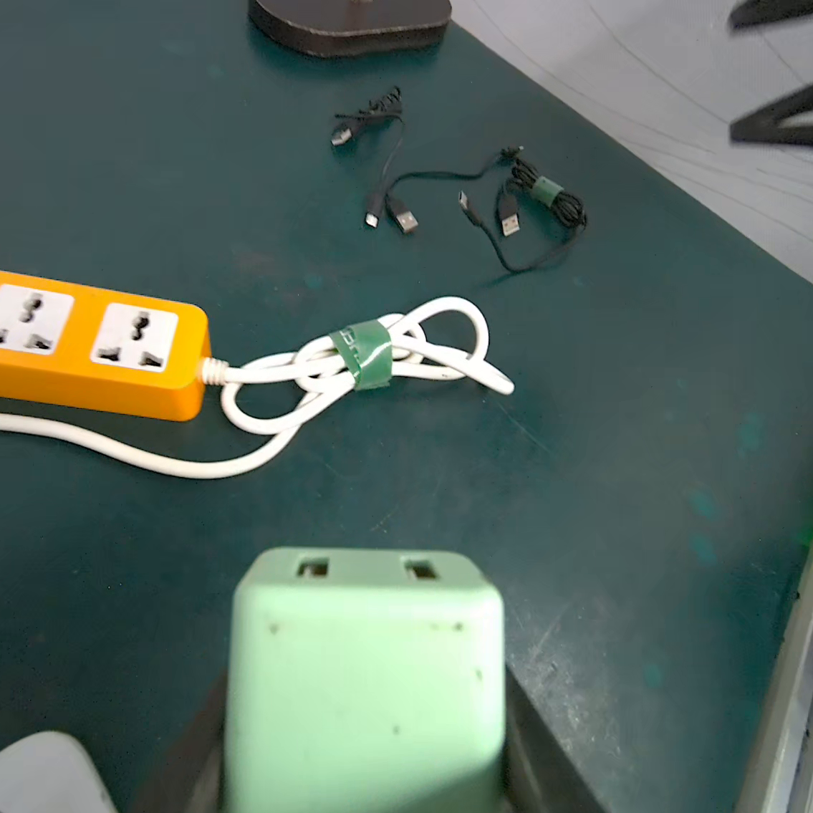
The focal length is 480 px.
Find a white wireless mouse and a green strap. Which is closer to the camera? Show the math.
White wireless mouse: pixel (29, 807), depth ≈ 15.8 cm
Green strap: pixel (359, 342), depth ≈ 25.8 cm
Comparison: 15.8 < 25.8
Closer to the camera: white wireless mouse
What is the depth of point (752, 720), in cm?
24.4
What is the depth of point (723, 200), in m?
0.504
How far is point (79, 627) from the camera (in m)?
0.199
